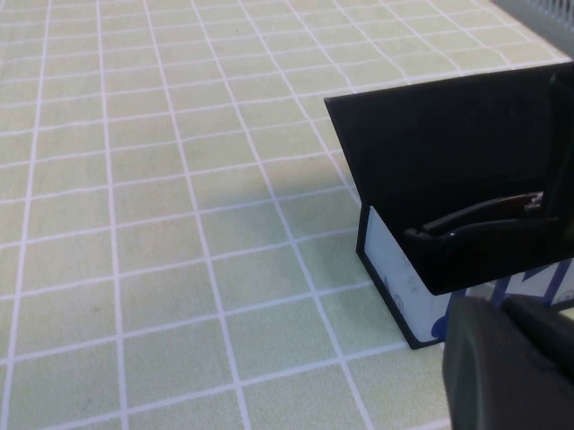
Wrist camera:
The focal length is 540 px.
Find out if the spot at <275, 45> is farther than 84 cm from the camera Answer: No.
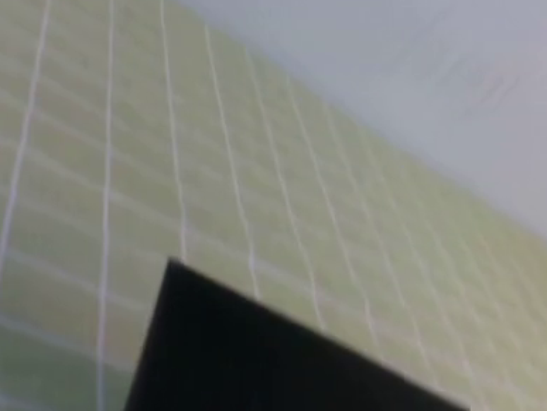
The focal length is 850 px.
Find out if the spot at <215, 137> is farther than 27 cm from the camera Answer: Yes.
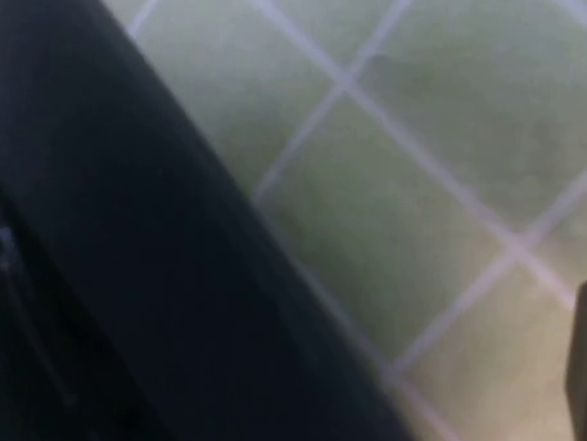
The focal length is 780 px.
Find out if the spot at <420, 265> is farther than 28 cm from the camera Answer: No.
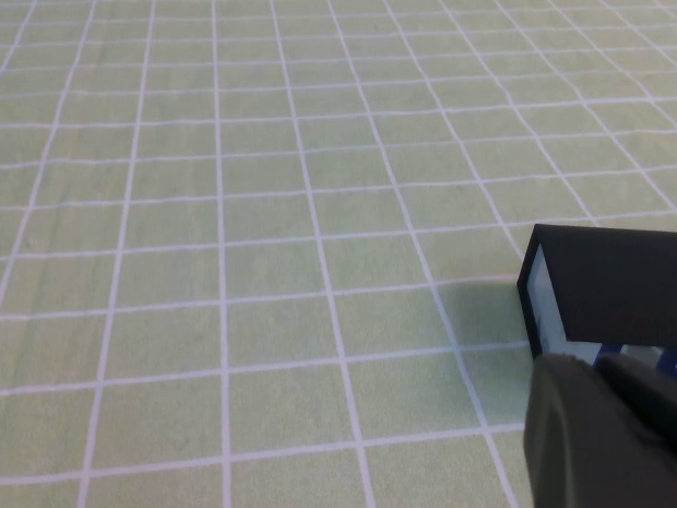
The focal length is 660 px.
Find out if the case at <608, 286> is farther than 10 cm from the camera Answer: Yes.
